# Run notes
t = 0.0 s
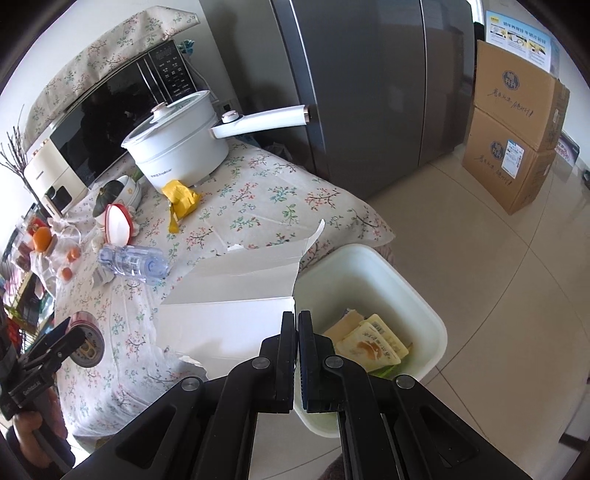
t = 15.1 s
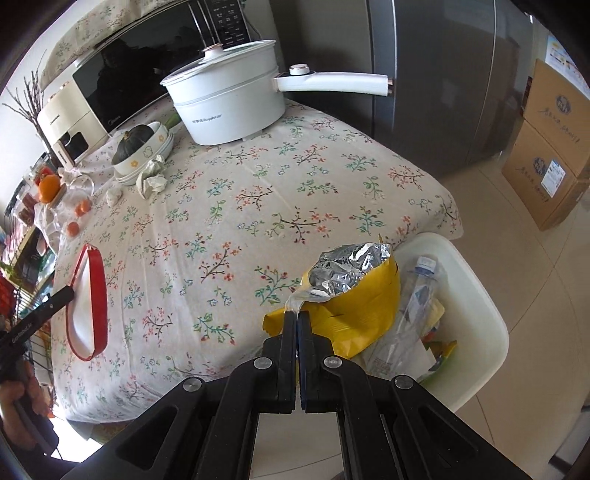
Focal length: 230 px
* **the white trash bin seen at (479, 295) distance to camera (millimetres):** 233
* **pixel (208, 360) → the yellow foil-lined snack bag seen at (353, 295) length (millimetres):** 165
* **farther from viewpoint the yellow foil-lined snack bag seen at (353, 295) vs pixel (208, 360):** pixel (208, 360)
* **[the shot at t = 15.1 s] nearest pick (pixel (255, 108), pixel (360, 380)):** pixel (360, 380)
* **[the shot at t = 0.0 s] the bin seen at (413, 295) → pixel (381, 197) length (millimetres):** 524
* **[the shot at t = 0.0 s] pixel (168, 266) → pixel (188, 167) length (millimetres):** 213
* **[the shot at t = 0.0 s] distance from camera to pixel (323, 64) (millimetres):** 310
